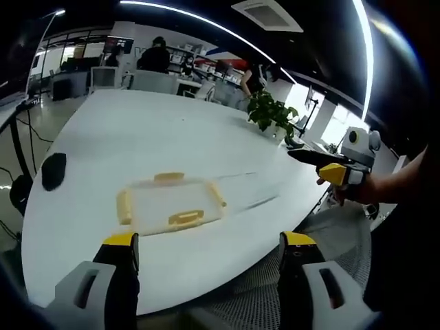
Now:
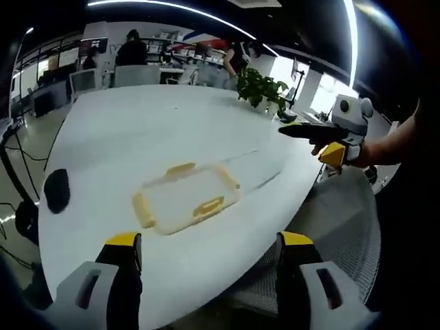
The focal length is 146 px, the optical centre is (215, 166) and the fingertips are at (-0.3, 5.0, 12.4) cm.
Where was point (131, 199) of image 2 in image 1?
[116, 194]
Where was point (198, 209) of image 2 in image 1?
[174, 217]
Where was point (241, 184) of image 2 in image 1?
[228, 203]
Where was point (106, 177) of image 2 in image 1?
[99, 170]
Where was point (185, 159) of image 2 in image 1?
[176, 169]
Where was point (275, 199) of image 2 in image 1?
[264, 222]
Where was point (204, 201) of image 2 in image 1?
[182, 211]
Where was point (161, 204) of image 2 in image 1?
[142, 205]
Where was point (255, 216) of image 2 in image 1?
[236, 236]
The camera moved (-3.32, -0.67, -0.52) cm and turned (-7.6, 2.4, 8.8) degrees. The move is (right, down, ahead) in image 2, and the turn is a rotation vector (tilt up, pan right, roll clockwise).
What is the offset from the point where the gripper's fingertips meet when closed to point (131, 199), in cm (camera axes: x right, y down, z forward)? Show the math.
Same point in image 1: (116, 194)
Lens distortion: too large to triangulate
Depth ≈ 21.8 cm
Right of the camera ≈ -14.6 cm
Down from the camera ≈ 5.6 cm
From the fingertips = (right, down, depth) − fingertips = (-14.6, 5.6, 21.8) − (-0.3, 5.0, 12.4) = (-14.3, 0.6, 9.4) cm
Between the fingers? no
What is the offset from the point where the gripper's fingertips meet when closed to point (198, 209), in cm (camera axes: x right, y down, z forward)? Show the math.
Same point in image 1: (174, 217)
Lens distortion: too large to triangulate
Depth ≈ 21.0 cm
Right of the camera ≈ -2.6 cm
Down from the camera ≈ 6.3 cm
From the fingertips = (right, down, depth) − fingertips = (-2.6, 6.3, 21.0) − (-0.3, 5.0, 12.4) = (-2.3, 1.3, 8.6) cm
Between the fingers? no
